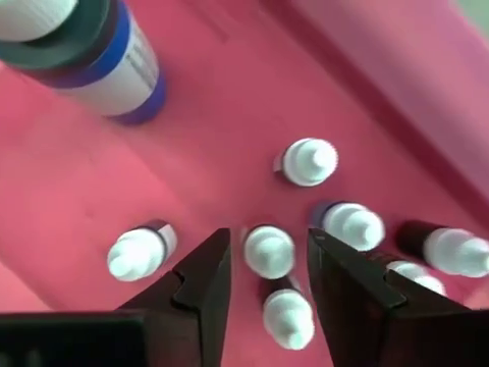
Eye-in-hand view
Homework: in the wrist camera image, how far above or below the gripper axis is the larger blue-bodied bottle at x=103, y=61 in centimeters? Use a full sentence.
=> Seen from the wrist camera, the larger blue-bodied bottle at x=103, y=61 sits off the gripper axis vertically, at 5.6 cm up.
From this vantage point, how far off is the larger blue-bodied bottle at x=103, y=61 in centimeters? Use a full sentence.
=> The camera is separated from the larger blue-bodied bottle at x=103, y=61 by 8.4 cm.
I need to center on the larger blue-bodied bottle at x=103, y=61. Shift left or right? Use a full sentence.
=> With respect to the fingers, the larger blue-bodied bottle at x=103, y=61 is located on the left.
